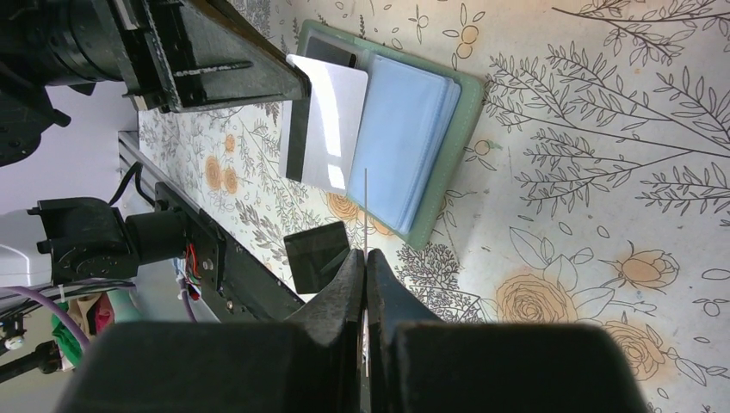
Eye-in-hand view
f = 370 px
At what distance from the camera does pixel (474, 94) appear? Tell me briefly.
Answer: The camera is 19.3 centimetres from pixel (474, 94).
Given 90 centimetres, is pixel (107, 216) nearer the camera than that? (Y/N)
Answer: Y.
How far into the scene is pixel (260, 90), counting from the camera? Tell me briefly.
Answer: Estimated at 23.6 centimetres.
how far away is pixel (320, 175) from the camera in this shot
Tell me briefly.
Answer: It's roughly 25.8 centimetres from the lens.
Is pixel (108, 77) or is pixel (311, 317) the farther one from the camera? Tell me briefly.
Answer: That would be pixel (108, 77).
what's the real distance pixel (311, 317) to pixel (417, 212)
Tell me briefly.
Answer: That's roughly 15.5 centimetres.
